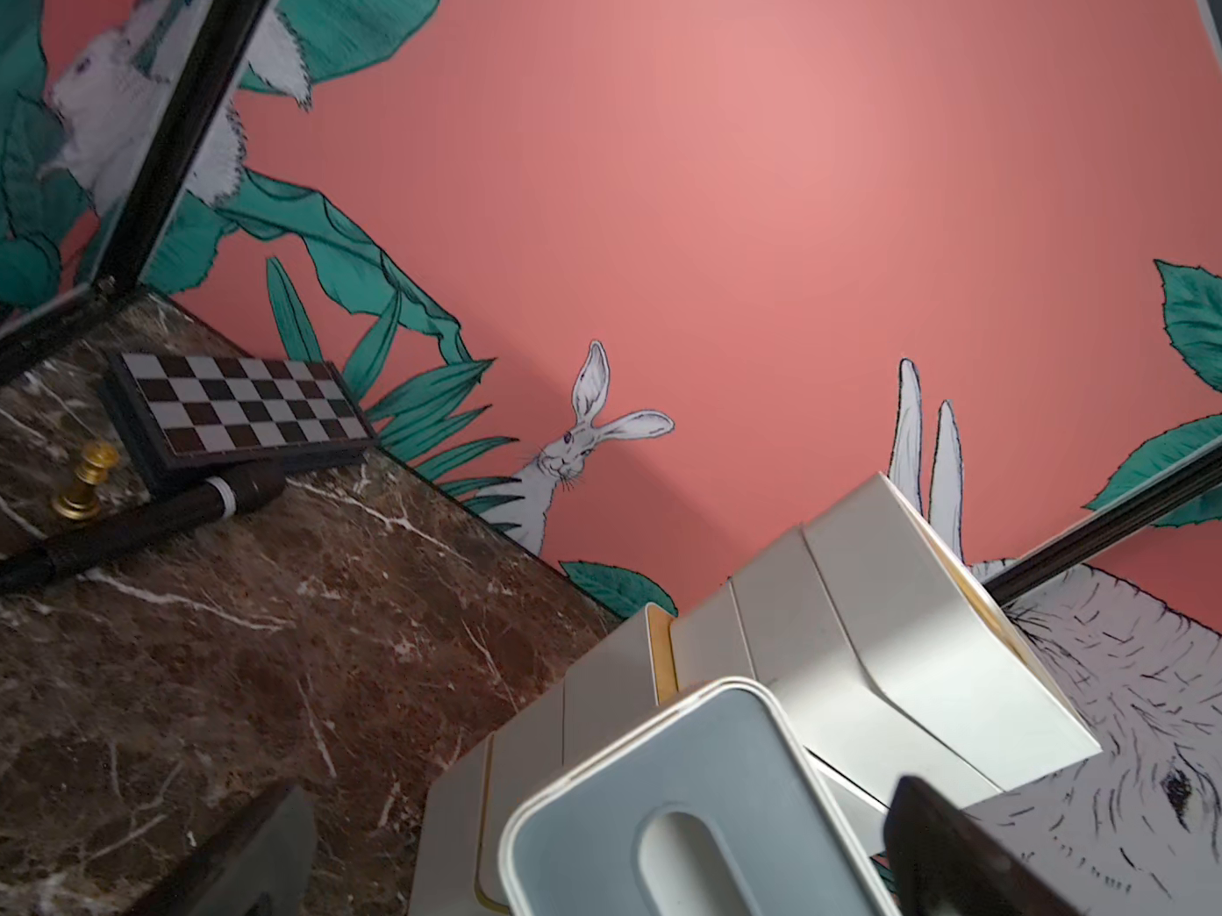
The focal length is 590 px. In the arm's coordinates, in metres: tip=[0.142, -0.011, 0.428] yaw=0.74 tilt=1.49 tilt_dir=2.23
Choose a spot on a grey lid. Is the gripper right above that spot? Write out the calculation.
Grey lid: pixel (696, 894)
Where the gripper would land: below the image
Offset right in the image ≈ 0.136 m
Offset up in the image ≈ 0.054 m
Image right, in the arm's axes = (cos(yaw), sin(yaw)) = (cos(0.74), sin(0.74)) = (0.738, 0.674)
Image up, in the arm's axes = (-sin(yaw), cos(yaw)) = (-0.674, 0.738)
Move = offset right · image right + offset up · image up = 0.136 · (0.738, 0.674) + 0.054 · (-0.674, 0.738) = (0.064, 0.132) m
Target = tip + move = (0.142, -0.011) + (0.064, 0.132) = (0.206, 0.121) m
Length of the move = √(0.064² + 0.132²) = 0.147 m
Lined up (within 0.02 m)? 0.147 ≥ 0.02, so no
